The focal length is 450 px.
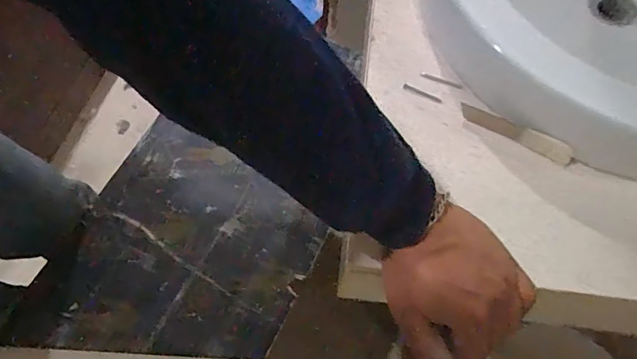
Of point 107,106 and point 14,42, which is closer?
point 14,42

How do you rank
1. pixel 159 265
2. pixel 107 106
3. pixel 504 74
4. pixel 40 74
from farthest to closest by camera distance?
pixel 107 106 > pixel 40 74 > pixel 159 265 > pixel 504 74

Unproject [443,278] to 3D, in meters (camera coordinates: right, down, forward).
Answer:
(0.087, 0.069, 0.314)

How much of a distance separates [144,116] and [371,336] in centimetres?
110.2

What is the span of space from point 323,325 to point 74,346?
38.5 cm

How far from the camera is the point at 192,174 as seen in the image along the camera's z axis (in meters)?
0.843

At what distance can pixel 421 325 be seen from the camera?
317 millimetres

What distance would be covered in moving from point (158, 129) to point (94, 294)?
12.40 inches

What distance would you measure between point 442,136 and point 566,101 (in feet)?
0.338

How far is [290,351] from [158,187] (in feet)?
1.240

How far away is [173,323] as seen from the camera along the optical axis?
28.69 inches

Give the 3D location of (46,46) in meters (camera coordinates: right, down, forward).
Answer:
(-0.561, -0.274, 0.930)

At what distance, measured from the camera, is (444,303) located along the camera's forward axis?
31.1 cm

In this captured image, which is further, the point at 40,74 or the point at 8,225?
the point at 40,74

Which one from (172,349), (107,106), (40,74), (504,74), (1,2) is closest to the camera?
(504,74)

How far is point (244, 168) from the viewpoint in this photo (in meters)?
0.829

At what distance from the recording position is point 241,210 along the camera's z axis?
811 millimetres

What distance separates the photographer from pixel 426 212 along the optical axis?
0.326 meters

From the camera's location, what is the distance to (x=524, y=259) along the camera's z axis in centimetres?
36.6

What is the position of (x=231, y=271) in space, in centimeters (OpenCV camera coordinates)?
(-14.8, 15.6, 76.9)

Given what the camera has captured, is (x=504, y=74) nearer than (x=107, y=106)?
Yes

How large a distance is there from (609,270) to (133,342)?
65.7cm

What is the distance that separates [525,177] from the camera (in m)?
0.398
